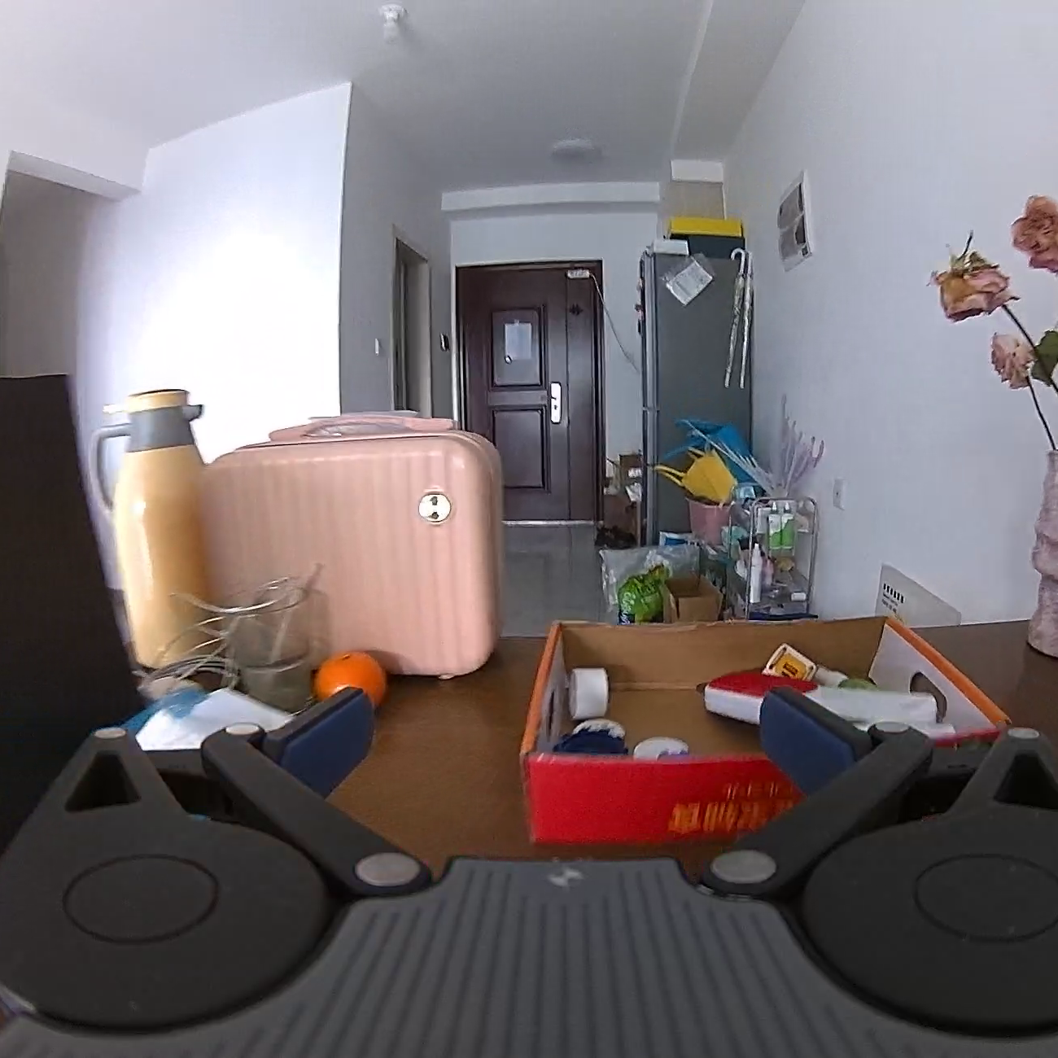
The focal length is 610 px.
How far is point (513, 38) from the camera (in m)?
2.02
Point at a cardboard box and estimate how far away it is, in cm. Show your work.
Pixel: (691, 601)
Opposite edges: (663, 598), (723, 598)
Apparent size = 723 - 663 = 60 px
Actual size ≈ 24.2 cm
Depth = focal length · actual size / apparent size = 610 · 24.2 / 60 = 246.0 cm
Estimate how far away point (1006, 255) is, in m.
0.85
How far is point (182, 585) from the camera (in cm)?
57.4
